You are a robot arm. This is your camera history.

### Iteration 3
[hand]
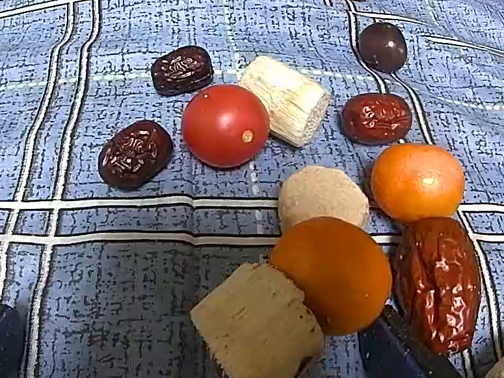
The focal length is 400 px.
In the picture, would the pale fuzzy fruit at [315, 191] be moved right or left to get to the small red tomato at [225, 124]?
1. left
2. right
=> 1.

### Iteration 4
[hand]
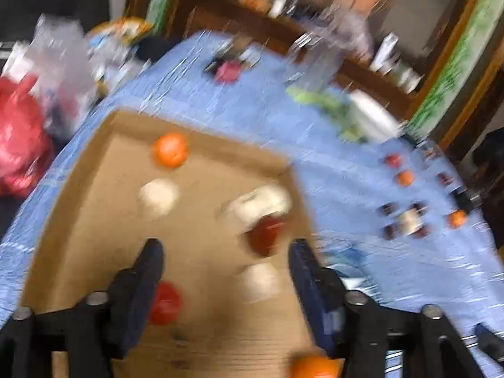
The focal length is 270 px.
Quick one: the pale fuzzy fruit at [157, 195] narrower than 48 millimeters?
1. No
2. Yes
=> 2.
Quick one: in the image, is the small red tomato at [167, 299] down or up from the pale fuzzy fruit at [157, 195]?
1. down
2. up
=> 1.
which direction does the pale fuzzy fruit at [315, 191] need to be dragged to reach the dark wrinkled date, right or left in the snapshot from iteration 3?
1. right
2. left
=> 2.
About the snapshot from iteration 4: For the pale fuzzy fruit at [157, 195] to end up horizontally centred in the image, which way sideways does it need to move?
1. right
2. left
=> 1.
